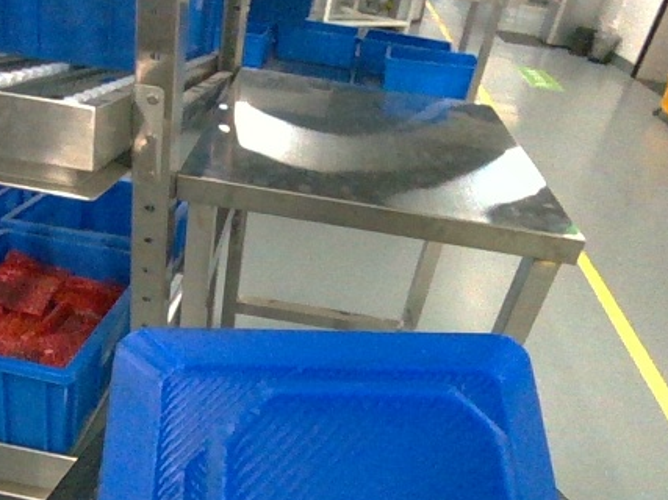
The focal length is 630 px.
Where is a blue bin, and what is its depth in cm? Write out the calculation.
Location: (310, 488)
Endpoints: (100, 487), (554, 487)
Size in pixels = 554 − 100 = 454 px
Actual size ≈ 4.7 cm
Depth = focal length × actual size / size in pixels = 630 × 4.7 / 454 = 6.5 cm
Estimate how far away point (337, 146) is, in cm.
101.6
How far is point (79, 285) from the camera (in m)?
1.242
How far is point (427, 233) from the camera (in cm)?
83.6
